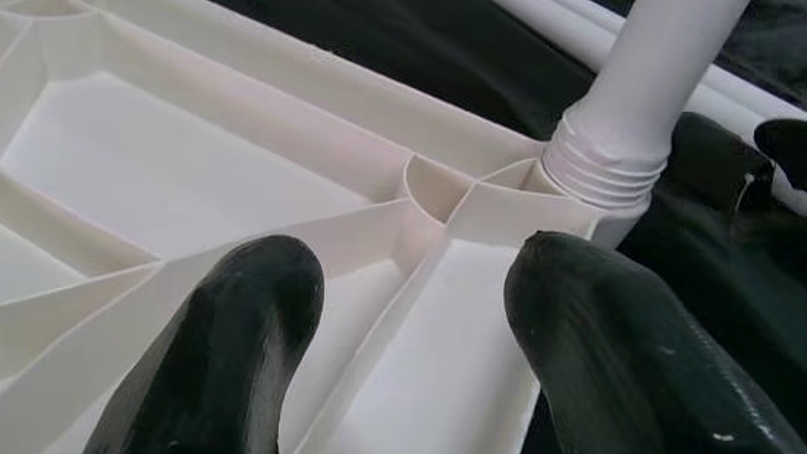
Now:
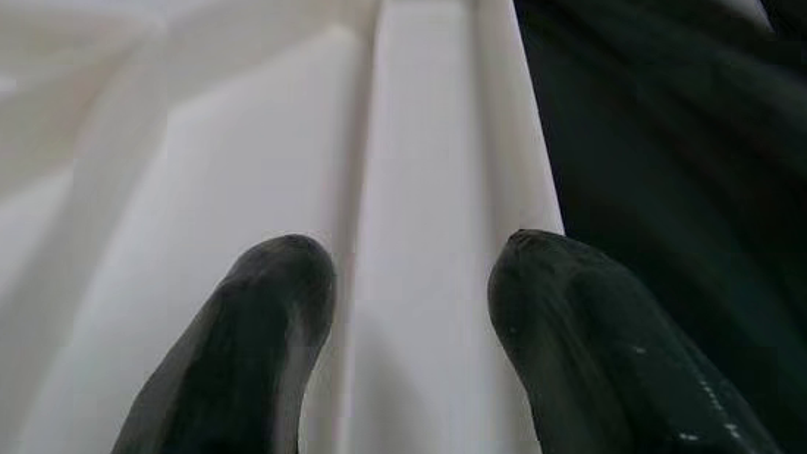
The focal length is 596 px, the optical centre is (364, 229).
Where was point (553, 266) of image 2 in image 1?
on the gripper
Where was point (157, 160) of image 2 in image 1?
hidden
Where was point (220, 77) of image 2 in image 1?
hidden
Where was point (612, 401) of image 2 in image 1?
on the gripper
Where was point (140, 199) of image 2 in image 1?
hidden
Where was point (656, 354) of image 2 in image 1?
on the gripper
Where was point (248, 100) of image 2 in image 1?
hidden
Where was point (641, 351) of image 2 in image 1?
on the gripper
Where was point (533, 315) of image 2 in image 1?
on the gripper
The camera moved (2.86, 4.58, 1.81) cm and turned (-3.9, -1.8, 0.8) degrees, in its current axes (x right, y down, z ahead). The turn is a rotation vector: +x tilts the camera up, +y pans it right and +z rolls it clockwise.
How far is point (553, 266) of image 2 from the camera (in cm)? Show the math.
Match in image 1: it moves with the camera, so can't triangulate
Estimated depth ≈ 7.9 cm
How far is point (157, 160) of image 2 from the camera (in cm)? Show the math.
Match in image 1: hidden, so can't triangulate
Estimated depth ≈ 17.1 cm
